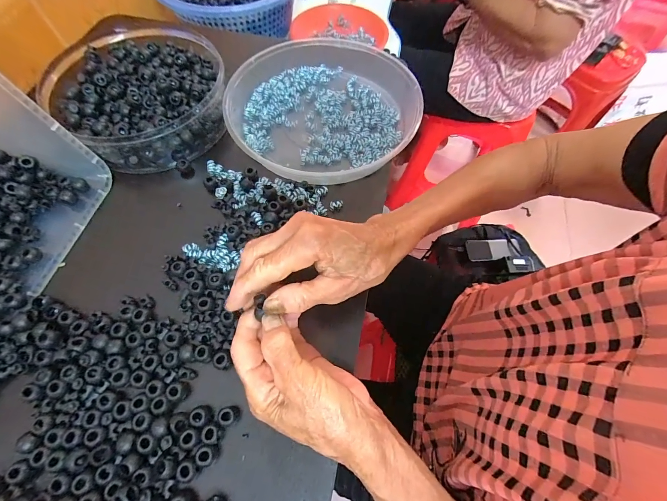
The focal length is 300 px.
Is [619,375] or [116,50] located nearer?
[619,375]

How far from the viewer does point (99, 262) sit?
0.384 m

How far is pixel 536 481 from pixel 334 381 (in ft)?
0.452

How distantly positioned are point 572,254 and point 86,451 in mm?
1030

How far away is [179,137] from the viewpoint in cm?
33.8

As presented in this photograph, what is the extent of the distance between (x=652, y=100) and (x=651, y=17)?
3.281 ft

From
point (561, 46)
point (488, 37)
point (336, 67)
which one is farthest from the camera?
point (488, 37)

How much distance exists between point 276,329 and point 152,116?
0.936 ft

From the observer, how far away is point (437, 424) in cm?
33.3

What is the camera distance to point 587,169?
0.272 meters

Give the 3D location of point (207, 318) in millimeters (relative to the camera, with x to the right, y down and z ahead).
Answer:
(-114, 61, 272)

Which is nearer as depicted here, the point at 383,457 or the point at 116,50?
the point at 383,457

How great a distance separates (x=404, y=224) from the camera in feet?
0.836

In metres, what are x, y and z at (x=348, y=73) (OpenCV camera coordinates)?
(0.022, -0.254, 0.432)

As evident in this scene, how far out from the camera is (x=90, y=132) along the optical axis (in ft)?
1.069

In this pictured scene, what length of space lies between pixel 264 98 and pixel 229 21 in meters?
0.250

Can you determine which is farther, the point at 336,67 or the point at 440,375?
the point at 336,67

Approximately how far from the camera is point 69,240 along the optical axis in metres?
0.307

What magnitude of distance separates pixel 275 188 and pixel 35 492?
0.316 meters

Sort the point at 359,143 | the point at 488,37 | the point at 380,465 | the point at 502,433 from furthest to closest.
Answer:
the point at 488,37
the point at 359,143
the point at 502,433
the point at 380,465

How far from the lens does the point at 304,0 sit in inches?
28.02

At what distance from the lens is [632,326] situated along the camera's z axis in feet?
0.595

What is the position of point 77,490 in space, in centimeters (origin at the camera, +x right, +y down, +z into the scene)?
(-18.2, 17.0, 21.4)
